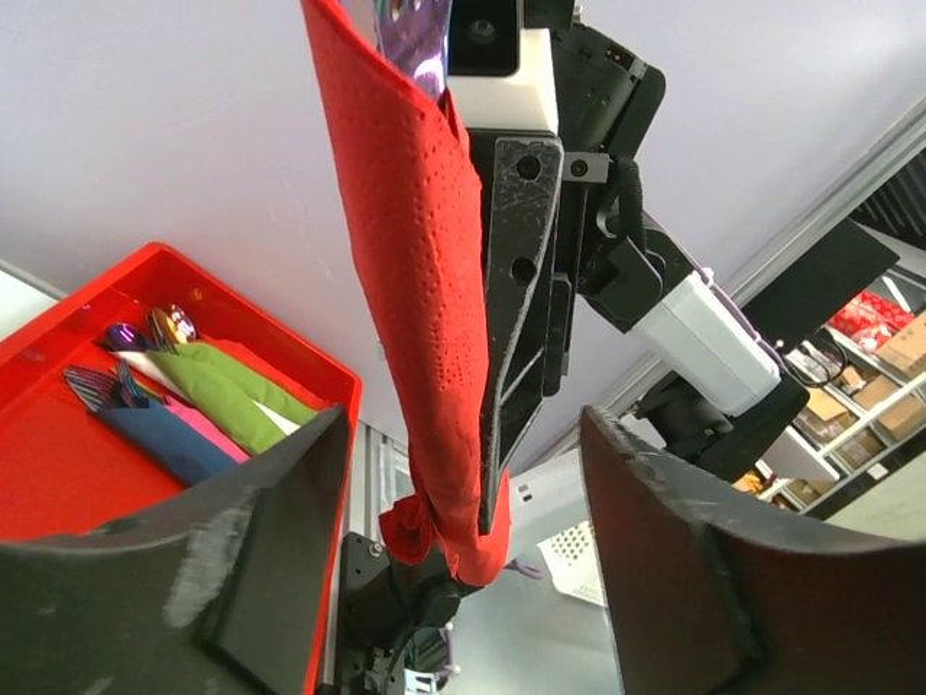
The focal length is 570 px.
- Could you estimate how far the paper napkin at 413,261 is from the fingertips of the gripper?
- 7.2cm
